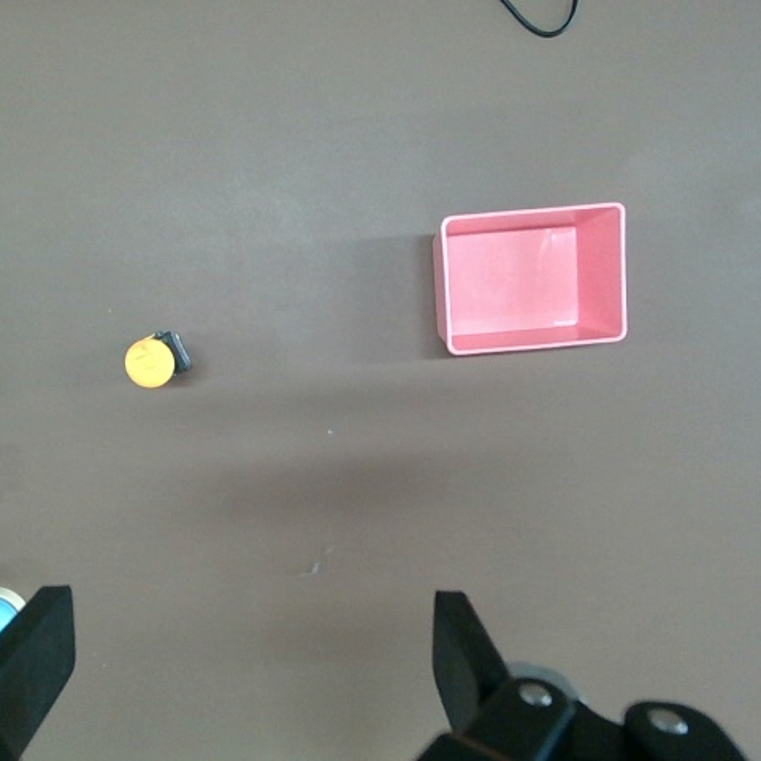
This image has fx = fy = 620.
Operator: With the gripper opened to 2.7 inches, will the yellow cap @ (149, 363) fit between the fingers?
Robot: yes
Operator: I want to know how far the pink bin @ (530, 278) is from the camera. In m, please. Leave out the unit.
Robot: 0.552
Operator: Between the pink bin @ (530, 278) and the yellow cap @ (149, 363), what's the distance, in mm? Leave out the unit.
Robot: 343
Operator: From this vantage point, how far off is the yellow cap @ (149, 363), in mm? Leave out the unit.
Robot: 480
